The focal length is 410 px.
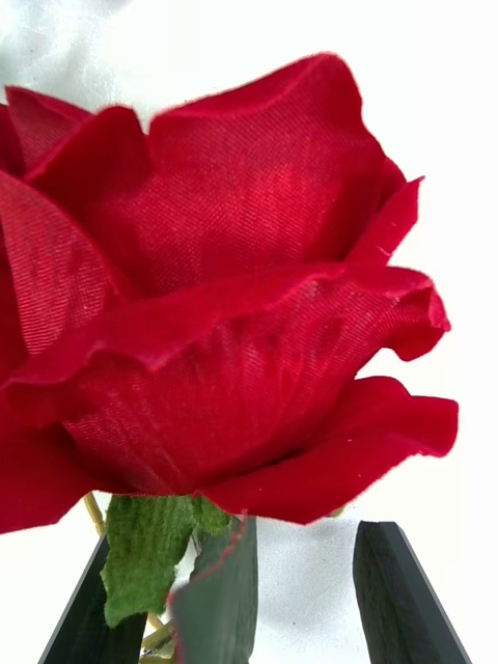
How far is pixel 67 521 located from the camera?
12.4 centimetres

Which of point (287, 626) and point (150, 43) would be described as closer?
point (150, 43)

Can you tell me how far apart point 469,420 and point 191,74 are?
10.7 centimetres

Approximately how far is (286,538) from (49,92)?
13.2 cm

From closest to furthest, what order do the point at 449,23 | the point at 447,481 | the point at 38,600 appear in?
the point at 449,23 < the point at 447,481 < the point at 38,600

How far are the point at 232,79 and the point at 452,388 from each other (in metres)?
0.090

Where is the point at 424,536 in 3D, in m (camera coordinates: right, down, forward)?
(0.050, 0.056, 0.111)

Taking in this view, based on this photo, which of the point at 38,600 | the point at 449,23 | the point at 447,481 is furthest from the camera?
the point at 38,600

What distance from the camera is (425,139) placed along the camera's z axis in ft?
0.293

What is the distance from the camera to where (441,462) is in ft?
0.347

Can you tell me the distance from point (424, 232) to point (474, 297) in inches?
0.77

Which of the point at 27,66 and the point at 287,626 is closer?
the point at 27,66

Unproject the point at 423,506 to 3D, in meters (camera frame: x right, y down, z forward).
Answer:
(0.049, 0.047, 0.109)

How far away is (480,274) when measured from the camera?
9.4cm

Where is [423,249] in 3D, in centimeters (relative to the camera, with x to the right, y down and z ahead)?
(4.2, -2.0, 9.4)

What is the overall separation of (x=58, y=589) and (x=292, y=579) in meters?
0.076

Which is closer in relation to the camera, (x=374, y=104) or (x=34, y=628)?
(x=374, y=104)

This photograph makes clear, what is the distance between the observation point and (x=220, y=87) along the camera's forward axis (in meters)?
0.092

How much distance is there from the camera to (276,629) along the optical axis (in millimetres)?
124

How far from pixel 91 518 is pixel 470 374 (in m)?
0.112

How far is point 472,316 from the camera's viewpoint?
97 mm

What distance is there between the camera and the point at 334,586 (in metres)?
0.118

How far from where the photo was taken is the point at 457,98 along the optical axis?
0.285 feet
